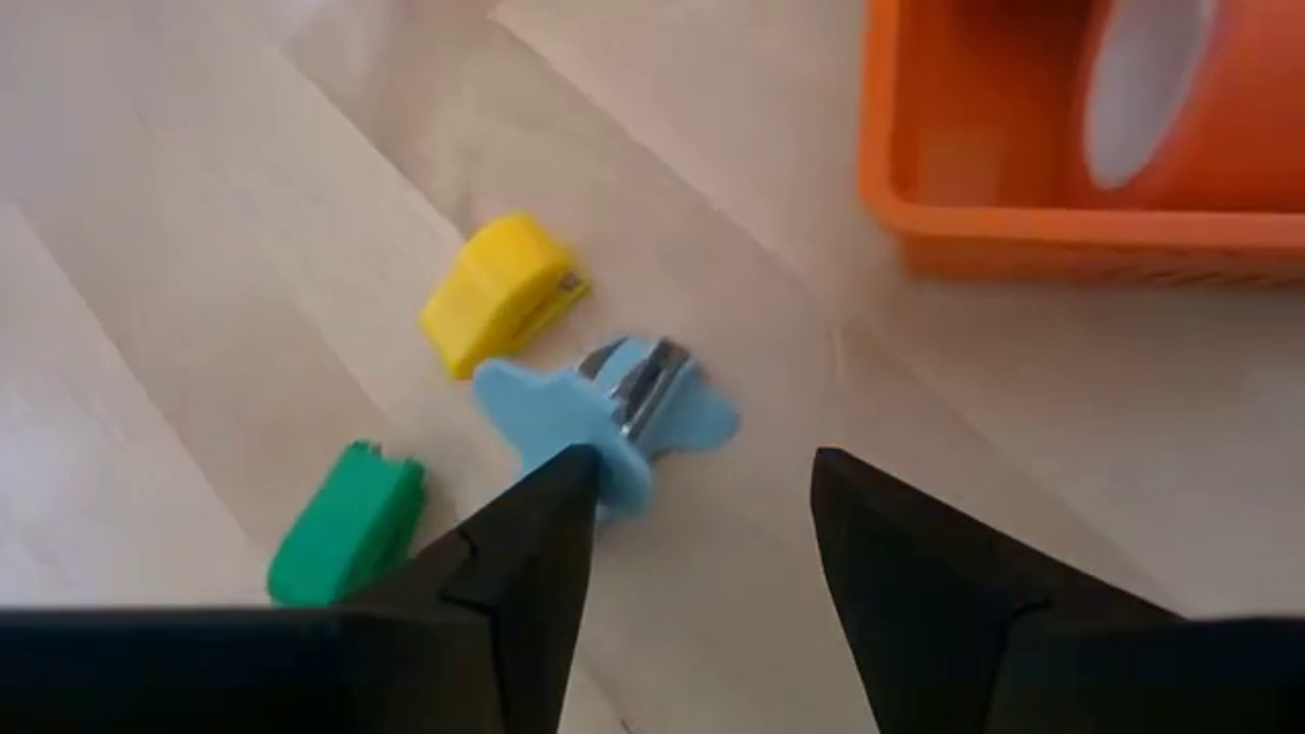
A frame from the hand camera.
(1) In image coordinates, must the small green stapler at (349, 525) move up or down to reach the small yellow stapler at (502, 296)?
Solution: Up.
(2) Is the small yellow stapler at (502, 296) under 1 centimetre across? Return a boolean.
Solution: False
